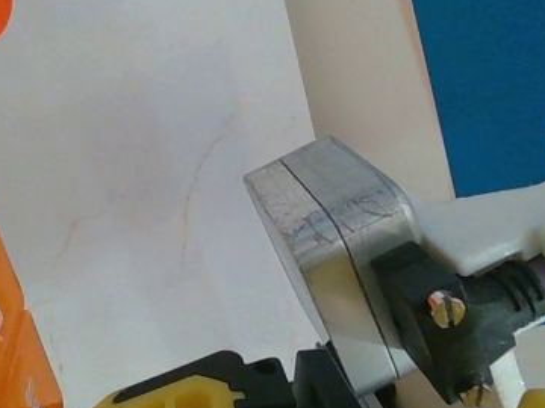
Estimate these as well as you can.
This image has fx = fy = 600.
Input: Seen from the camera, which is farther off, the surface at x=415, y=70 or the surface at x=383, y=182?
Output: Of the surface at x=415, y=70 and the surface at x=383, y=182, the one sitting further away is the surface at x=415, y=70.
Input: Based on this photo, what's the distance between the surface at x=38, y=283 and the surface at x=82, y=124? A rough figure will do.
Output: The estimated distance from the surface at x=82, y=124 to the surface at x=38, y=283 is 101 millimeters.
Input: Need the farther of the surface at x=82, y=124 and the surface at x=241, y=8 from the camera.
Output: Ranking the surface at x=82, y=124 and the surface at x=241, y=8 by depth, the farther comes out as the surface at x=241, y=8.
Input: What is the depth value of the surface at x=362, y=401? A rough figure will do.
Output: In camera coordinates, the surface at x=362, y=401 has a depth of 152 millimeters.
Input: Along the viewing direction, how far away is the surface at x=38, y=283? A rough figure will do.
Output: The camera is separated from the surface at x=38, y=283 by 289 millimeters.
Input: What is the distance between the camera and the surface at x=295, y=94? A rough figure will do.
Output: The surface at x=295, y=94 appears at a camera distance of 662 millimeters.
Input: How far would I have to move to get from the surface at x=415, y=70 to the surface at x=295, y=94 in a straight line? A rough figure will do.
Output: Between the surface at x=415, y=70 and the surface at x=295, y=94, the distance is 146 millimeters.
